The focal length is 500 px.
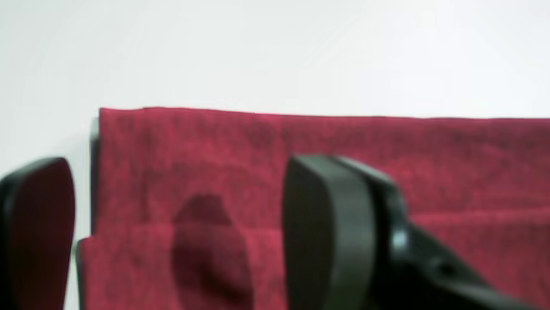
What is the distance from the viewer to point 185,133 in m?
0.160

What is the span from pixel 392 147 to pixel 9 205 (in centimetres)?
14.0

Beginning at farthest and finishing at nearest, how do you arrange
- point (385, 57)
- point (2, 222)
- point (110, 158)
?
point (385, 57)
point (110, 158)
point (2, 222)

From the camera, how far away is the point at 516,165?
199mm

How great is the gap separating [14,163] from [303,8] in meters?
0.125

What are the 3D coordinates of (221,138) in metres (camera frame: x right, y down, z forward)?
(-0.018, -0.005, 0.165)

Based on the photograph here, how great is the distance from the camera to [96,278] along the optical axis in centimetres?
13.3

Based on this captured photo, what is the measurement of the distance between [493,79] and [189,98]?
0.397ft

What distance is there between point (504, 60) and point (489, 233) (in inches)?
3.01

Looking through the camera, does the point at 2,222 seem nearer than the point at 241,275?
Yes

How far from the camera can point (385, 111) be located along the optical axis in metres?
0.197

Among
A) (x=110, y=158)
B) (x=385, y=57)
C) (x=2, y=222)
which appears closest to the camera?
(x=2, y=222)

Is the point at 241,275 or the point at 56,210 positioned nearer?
the point at 56,210

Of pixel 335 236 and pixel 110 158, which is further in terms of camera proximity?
pixel 110 158

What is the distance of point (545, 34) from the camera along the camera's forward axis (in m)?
0.234

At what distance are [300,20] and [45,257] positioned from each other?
0.146 meters

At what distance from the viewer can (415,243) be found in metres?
0.082

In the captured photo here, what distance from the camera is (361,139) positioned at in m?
0.185

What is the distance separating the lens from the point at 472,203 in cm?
19.1

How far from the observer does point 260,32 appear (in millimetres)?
199

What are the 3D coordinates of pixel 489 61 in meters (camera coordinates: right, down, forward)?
(0.083, -0.035, 0.220)

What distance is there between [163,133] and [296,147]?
47mm

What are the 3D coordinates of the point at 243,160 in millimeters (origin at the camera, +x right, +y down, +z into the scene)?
(-11, 2, 167)
